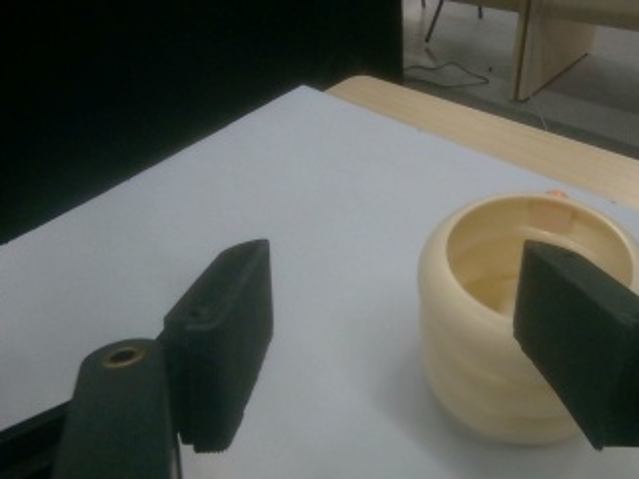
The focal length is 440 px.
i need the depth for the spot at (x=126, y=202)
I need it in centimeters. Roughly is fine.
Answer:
46 cm.
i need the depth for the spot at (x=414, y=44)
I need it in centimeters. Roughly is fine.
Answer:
217 cm.
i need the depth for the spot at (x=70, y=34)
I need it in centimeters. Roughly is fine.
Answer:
72 cm.
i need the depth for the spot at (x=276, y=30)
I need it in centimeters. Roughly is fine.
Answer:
97 cm.
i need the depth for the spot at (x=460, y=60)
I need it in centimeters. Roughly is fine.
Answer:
197 cm.
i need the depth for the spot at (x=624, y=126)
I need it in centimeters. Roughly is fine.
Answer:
145 cm.
